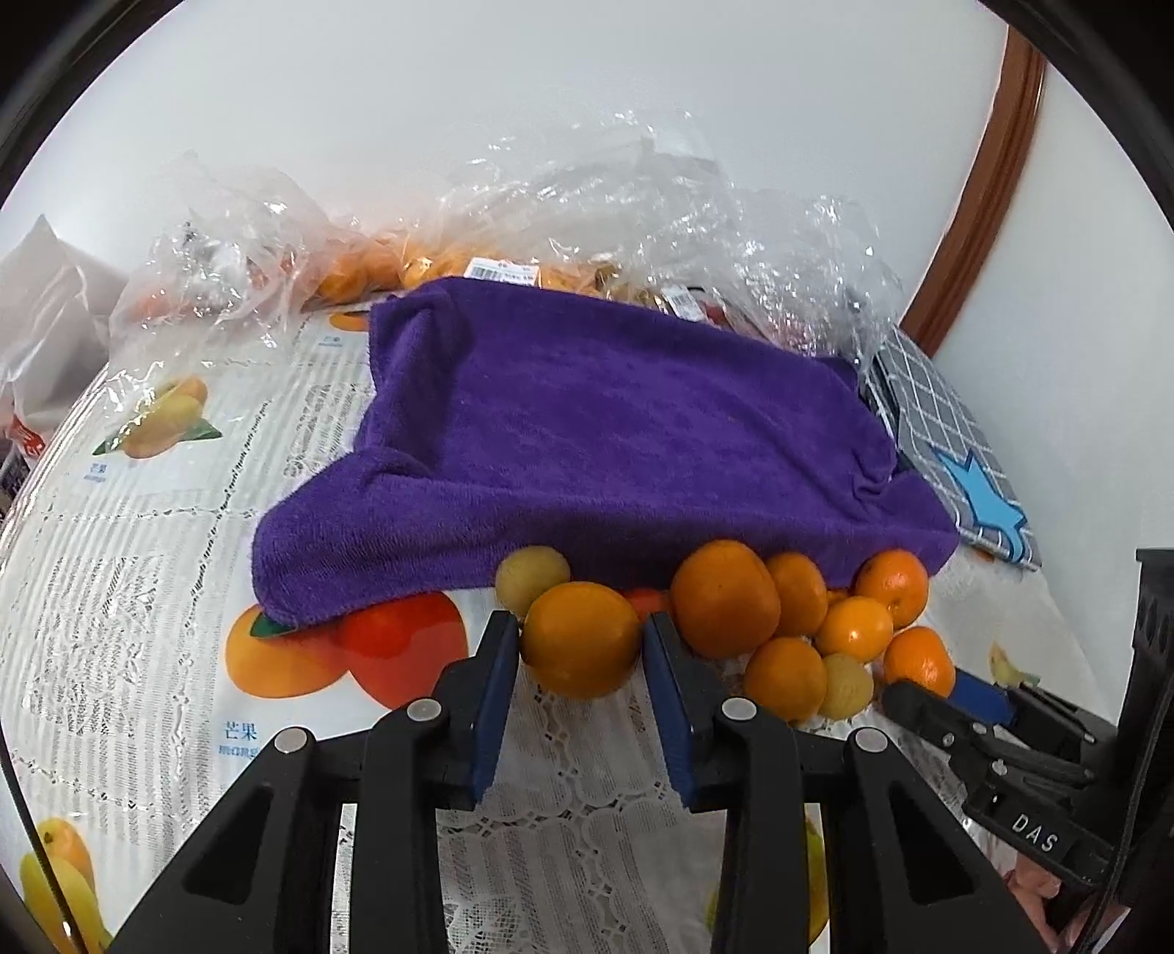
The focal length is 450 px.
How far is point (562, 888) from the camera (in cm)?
9.2
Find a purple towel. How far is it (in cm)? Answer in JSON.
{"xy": [617, 434], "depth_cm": 23.7}
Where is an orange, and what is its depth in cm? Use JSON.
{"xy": [582, 637], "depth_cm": 11.1}
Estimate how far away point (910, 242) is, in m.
0.442
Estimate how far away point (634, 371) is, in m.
0.296
